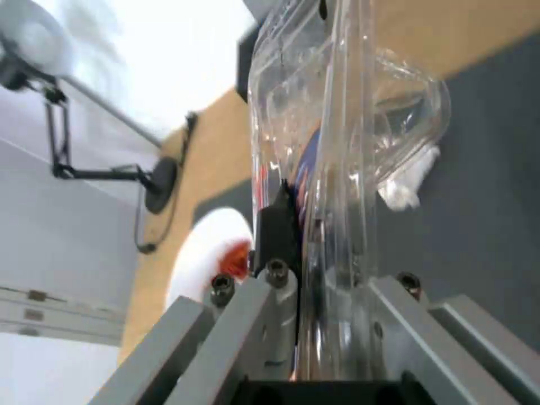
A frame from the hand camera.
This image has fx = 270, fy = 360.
I want to know how far pixel (388, 212) is from pixel (206, 250). [meters]
~0.325 m

Find the distance between pixel (73, 68) and pixel (68, 314). [meters]
~0.626 m

What is the depth value of pixel (388, 212) in meters?
~0.383 m

